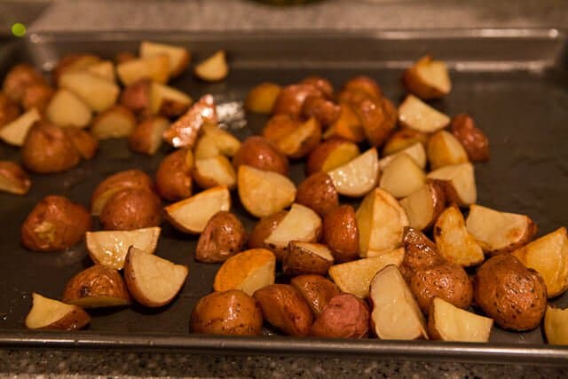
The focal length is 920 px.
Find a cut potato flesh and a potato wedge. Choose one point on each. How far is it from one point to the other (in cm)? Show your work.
Cut potato flesh: pixel (395, 307), depth ~ 46.2 cm
Potato wedge: pixel (363, 272), depth ~ 49.5 cm
Offset across the image ~ 2.0 cm
Depth offset = 49.5 - 46.2 = 3.3 cm
Total distance = sqrt(offset across the image**2 + depth offset**2) = sqrt(2.0**2 + 3.3**2) = 3.9 cm
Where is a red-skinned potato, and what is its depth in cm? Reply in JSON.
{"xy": [55, 225], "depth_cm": 53.4}
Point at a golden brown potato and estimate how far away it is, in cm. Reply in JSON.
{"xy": [510, 293], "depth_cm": 47.0}
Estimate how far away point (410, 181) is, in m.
0.555
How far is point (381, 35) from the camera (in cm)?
70.1
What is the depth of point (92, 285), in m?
0.488
